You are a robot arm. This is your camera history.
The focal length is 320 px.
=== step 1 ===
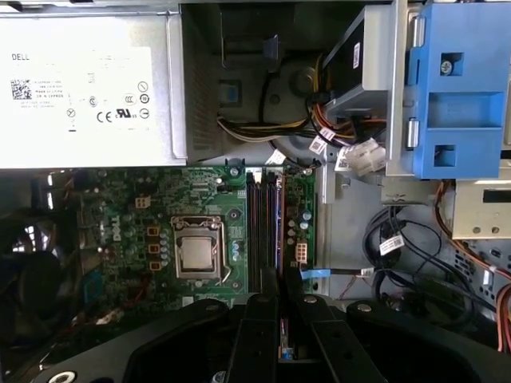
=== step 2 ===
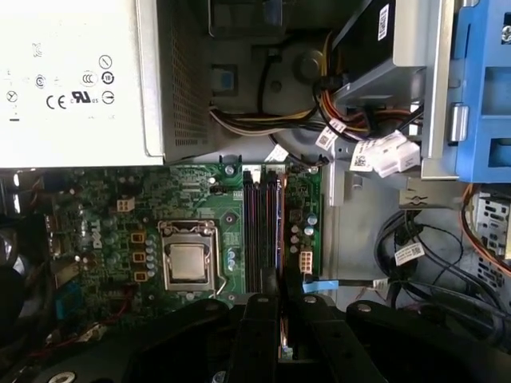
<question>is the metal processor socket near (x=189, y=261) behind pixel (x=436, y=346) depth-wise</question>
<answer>Yes</answer>
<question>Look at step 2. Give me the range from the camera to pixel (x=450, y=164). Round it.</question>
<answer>Approximately 13 cm</answer>
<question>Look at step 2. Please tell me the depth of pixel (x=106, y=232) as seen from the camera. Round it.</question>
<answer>Approximately 28 cm</answer>
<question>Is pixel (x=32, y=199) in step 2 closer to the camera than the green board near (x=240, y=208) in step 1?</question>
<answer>Yes</answer>
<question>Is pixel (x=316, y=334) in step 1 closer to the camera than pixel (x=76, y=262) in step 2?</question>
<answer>Yes</answer>
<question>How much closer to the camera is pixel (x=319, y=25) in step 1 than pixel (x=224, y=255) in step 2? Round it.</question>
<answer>9 cm</answer>
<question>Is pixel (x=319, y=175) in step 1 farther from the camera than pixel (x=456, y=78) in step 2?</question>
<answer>Yes</answer>
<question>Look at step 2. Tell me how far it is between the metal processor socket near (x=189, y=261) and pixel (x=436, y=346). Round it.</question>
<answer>Approximately 23 cm</answer>
